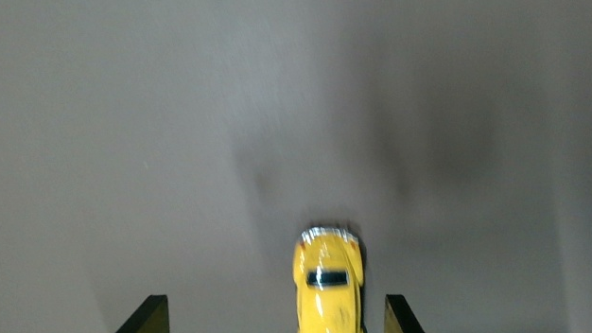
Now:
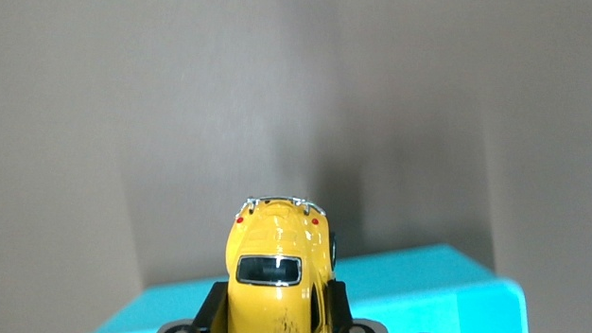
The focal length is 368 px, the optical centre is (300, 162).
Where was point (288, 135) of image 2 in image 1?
[287, 236]
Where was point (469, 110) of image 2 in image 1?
[537, 191]
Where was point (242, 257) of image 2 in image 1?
moved
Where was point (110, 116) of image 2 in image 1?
[65, 223]
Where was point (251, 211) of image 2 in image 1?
moved
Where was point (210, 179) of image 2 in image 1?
[194, 291]
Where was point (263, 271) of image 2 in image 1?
moved
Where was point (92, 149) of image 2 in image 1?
[50, 262]
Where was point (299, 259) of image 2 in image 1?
moved
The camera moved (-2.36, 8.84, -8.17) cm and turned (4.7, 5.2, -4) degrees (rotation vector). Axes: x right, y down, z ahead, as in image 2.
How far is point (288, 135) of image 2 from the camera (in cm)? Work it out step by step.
Match in image 1: (287, 236)
Lens distortion: small
With the camera's turn undone = (287, 236) rotated by (-4.7, -5.2, 4) degrees = (246, 266)
Shift in y = 266 - 135 = 131 px
Pixels from centre = 266 - 162 = 104 px
Depth = (focal length × move down - pixels from centre × move ahead) / shift = (368 × 8.84 - 104 × (-8.17)) / 131 = (3253.12 - (-849.68)) / 131 = 4102.8 / 131 = 31.3 cm
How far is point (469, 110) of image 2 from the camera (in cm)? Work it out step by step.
Match in image 1: (537, 191)
Lens distortion: small
With the camera's turn undone = (537, 191) rotated by (-4.7, -5.2, 4) degrees = (491, 234)
Shift in y = 234 - 110 = 124 px
Pixels from centre = 234 - 162 = 72 px
Depth = (focal length × move down - pixels from centre × move ahead) / shift = (368 × 8.84 - 72 × (-8.17)) / 124 = (3253.12 - (-588.24)) / 124 = 3841.36 / 124 = 31.0 cm
